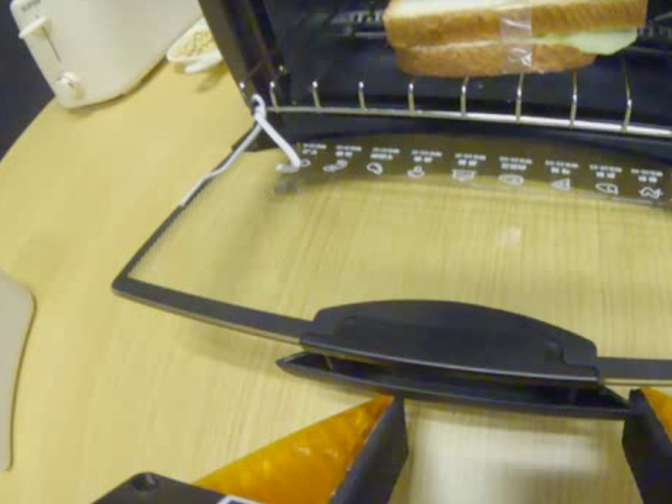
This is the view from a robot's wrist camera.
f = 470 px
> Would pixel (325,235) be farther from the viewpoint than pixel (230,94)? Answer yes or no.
no
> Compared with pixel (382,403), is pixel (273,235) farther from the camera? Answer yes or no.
yes
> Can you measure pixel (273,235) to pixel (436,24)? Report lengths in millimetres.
146 mm
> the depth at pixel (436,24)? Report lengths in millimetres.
150 mm
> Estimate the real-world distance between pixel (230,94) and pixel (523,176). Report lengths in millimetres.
272 mm
